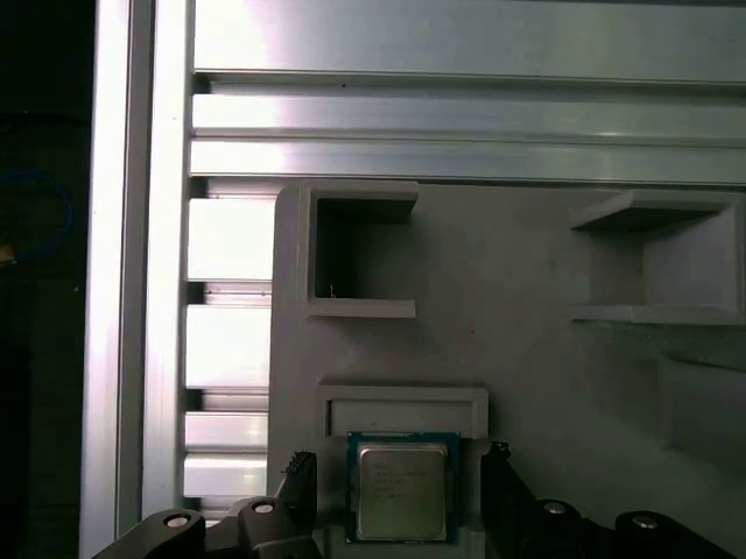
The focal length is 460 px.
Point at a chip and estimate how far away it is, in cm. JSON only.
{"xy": [400, 501], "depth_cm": 15.1}
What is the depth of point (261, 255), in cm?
17.5
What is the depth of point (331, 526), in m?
0.16
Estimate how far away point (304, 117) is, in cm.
17.7
